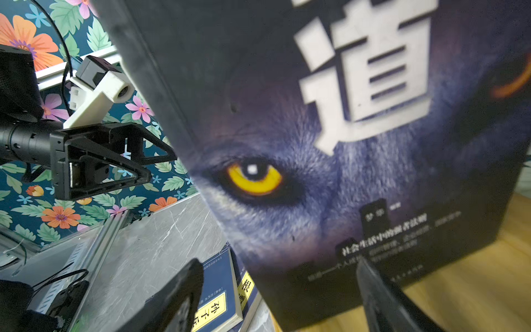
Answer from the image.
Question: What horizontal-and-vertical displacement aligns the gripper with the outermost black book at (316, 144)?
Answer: right by 1.6 cm / up by 6.0 cm

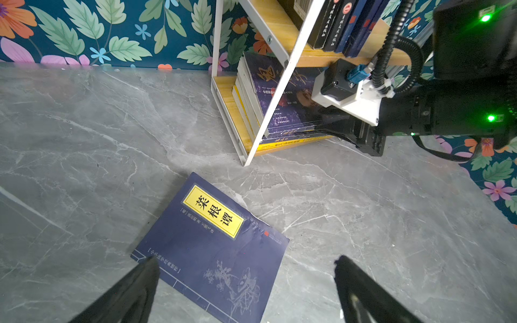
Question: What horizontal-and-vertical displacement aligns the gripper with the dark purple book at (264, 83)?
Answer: right by 3.2 cm / up by 6.3 cm

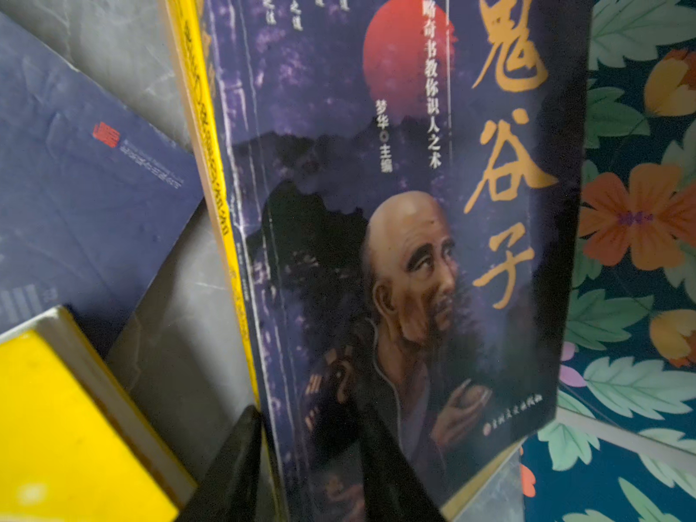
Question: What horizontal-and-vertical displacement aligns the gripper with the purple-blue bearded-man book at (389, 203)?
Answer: right by 2.9 cm / up by 5.7 cm

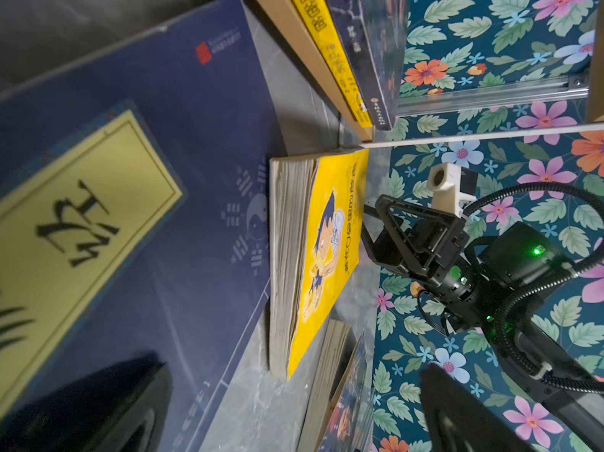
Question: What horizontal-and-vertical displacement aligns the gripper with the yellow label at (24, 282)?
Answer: left by 5.5 cm / up by 5.6 cm

